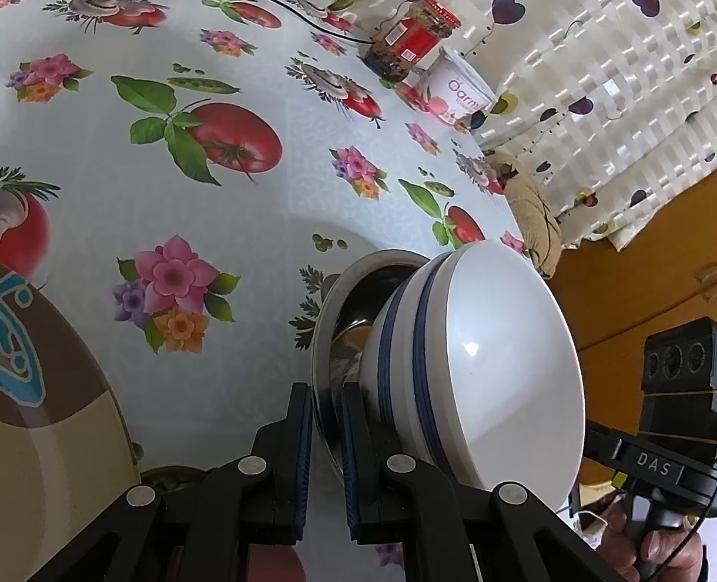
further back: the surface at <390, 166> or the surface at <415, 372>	The surface at <390, 166>
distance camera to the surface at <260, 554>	12 cm
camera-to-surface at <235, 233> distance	18 cm
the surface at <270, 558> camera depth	12 cm
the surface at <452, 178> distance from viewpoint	39 cm
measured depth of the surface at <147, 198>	15 cm
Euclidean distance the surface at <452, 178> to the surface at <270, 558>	39 cm
